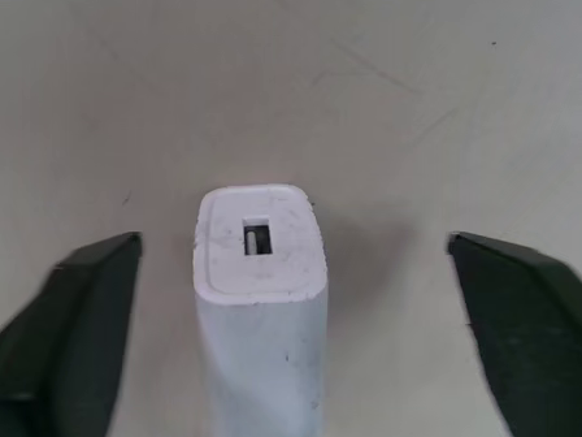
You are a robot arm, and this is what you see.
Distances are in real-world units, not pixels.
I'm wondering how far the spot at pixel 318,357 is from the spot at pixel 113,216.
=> Approximately 5.2 cm
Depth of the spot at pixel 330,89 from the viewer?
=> Approximately 9.9 cm
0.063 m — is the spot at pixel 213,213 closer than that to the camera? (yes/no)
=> No
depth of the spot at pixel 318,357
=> Approximately 9.1 cm
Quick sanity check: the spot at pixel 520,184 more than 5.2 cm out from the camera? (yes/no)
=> Yes
